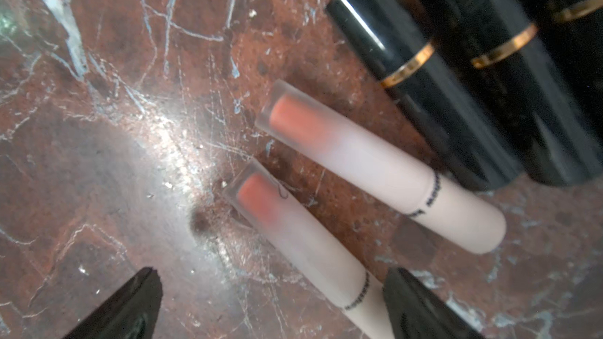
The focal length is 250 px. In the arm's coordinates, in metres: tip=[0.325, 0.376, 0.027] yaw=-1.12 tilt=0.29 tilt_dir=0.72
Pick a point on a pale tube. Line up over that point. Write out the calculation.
Pale tube: pixel (295, 119)
Spot straight below the gripper: (276, 248)
Offset right in the picture ≈ 0.008 m
Offset up in the picture ≈ 0.057 m
Picture right, in the arm's axes = (cos(yaw), sin(yaw)) = (cos(-1.12), sin(-1.12)) = (0.436, -0.900)
Picture up, in the arm's axes = (-sin(yaw), cos(yaw)) = (0.900, 0.436)
Move = offset right × picture right + offset up × picture up = 0.008 × (0.436, -0.900) + 0.057 × (0.900, 0.436) = (0.055, 0.018) m
New position = tip + move = (0.325, 0.376) + (0.055, 0.018) = (0.380, 0.394) m
Length of the move = √(0.055² + 0.018²) = 0.058 m
Already lined up (within 0.02 m)? 0.058 ≥ 0.02, so no
